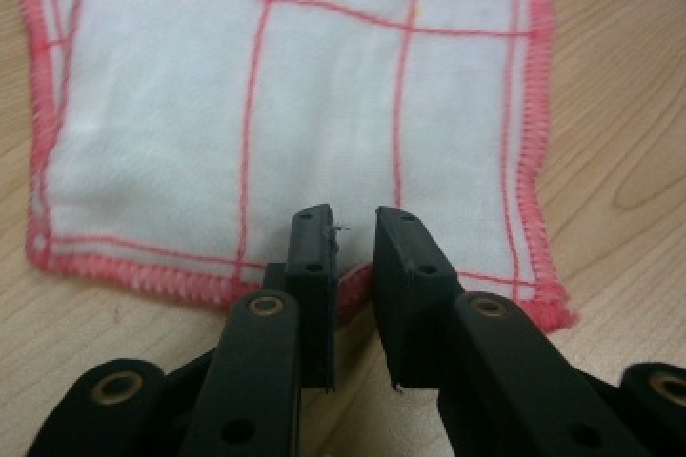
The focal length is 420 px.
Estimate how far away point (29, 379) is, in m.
0.098
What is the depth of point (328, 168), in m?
0.129
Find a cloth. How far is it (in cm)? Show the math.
Pixel: (235, 111)
Edge pixels: (33, 164), (540, 164)
Size in pixels = 540 - 33 = 507 px
True size ≈ 15.9 cm
Depth = focal length * true size / size in pixels = 420 * 15.9 / 507 = 13.2 cm
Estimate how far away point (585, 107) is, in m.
0.146
